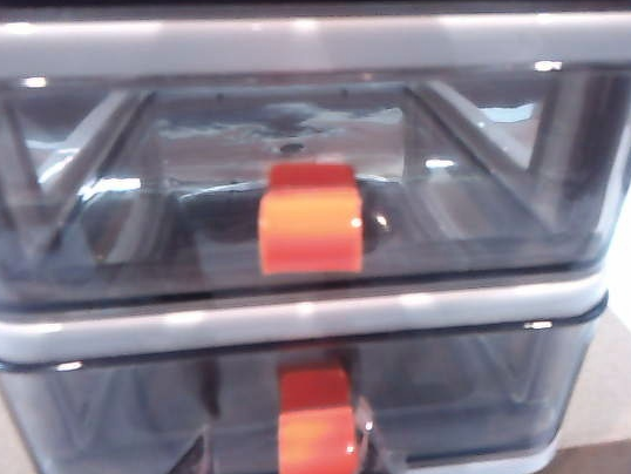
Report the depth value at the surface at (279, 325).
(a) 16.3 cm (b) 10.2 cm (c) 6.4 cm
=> b
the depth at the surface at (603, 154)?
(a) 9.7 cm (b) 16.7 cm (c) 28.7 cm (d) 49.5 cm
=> a
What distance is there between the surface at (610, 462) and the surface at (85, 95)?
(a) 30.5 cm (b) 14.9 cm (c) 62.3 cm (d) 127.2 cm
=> b
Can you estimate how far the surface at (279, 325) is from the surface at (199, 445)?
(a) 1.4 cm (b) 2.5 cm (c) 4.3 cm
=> b
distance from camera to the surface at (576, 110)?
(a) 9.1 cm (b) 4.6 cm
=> a
